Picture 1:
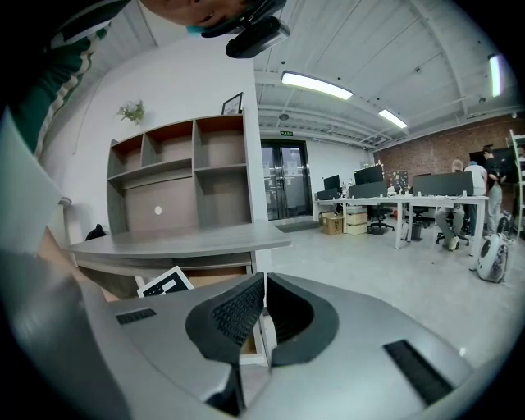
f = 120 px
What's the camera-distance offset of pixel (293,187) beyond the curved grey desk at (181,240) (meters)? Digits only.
3.37

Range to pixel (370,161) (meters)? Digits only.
3.96

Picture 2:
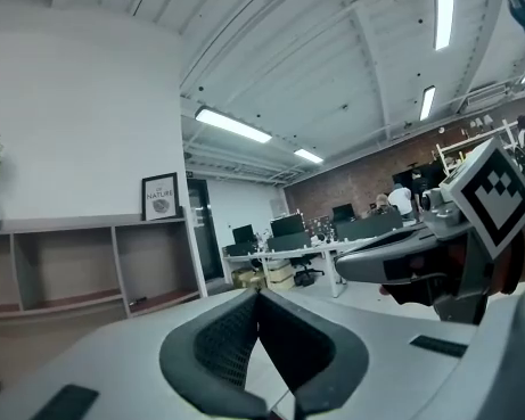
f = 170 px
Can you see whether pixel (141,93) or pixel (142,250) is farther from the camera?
pixel (141,93)

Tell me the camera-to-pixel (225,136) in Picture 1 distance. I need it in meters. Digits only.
0.67

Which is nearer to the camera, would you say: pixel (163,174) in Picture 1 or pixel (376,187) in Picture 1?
pixel (163,174) in Picture 1

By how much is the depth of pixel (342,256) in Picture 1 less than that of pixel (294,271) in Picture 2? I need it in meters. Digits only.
2.20

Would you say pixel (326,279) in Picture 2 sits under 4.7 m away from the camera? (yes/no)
Yes.

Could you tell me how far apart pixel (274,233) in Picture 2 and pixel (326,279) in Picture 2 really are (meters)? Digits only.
1.39

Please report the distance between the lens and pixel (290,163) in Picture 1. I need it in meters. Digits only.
3.62

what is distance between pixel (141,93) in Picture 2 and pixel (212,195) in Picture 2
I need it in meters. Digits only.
3.53

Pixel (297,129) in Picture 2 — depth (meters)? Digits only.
3.24

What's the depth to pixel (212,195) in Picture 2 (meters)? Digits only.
4.15

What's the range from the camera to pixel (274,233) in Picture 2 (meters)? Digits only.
3.04

